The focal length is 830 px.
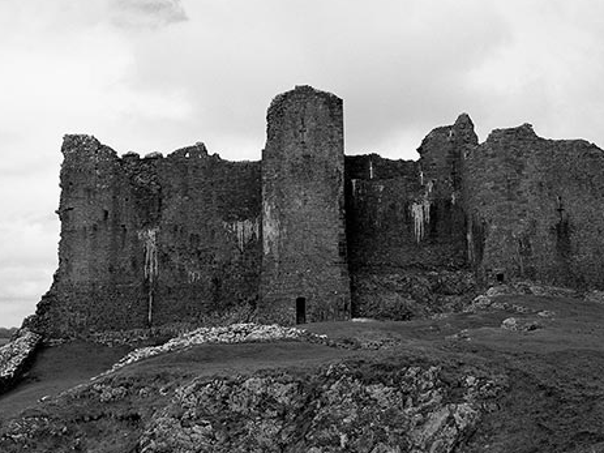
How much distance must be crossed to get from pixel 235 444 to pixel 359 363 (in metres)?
4.95

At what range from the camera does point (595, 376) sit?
26563mm

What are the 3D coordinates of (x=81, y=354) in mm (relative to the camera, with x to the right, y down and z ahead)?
(-13661, 7920, 51173)

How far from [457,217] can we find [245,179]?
13408 millimetres

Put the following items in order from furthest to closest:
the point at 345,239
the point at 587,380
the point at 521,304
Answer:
the point at 345,239 > the point at 521,304 > the point at 587,380

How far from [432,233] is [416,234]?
37.3 inches

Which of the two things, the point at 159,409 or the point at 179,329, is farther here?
the point at 179,329

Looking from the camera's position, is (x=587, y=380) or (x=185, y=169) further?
(x=185, y=169)

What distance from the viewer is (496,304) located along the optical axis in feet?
135

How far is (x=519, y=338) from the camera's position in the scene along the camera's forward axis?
32524 millimetres

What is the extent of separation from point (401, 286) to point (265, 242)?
850 centimetres

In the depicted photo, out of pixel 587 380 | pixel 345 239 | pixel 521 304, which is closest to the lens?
pixel 587 380

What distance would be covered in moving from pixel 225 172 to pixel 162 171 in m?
4.36

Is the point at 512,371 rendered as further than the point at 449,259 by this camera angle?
No

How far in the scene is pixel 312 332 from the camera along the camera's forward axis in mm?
37227

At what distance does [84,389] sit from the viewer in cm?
3168

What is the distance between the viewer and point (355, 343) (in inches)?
1372

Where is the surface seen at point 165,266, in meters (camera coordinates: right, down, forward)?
(-8.79, 2.59, 53.09)

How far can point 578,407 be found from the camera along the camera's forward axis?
24.4 meters

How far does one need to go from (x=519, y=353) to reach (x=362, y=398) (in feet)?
21.0

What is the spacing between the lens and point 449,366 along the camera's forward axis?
27067 millimetres

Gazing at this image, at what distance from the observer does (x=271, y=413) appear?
88.9 ft

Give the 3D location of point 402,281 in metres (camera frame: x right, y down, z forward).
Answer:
(6.01, 3.28, 49.69)
